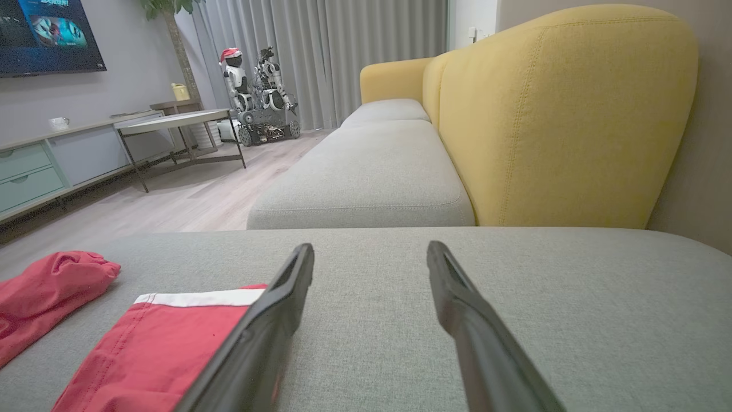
What's the depth to the table near (172, 121)?
1909 millimetres
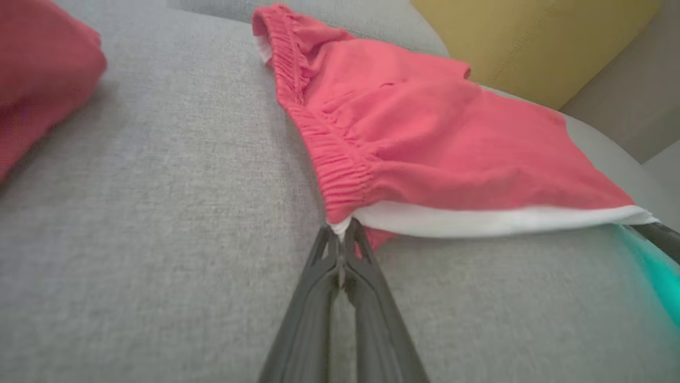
What's the depth to the spot at pixel (523, 90)?
570 millimetres
